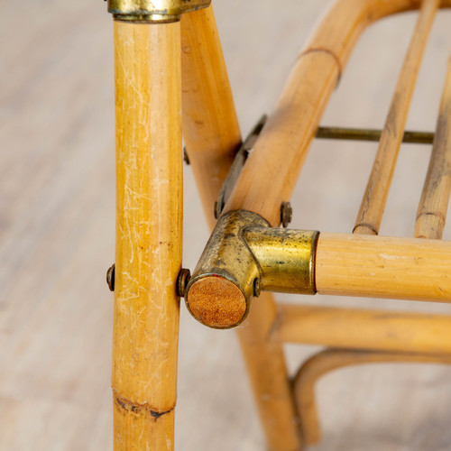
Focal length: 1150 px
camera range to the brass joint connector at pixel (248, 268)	49 cm
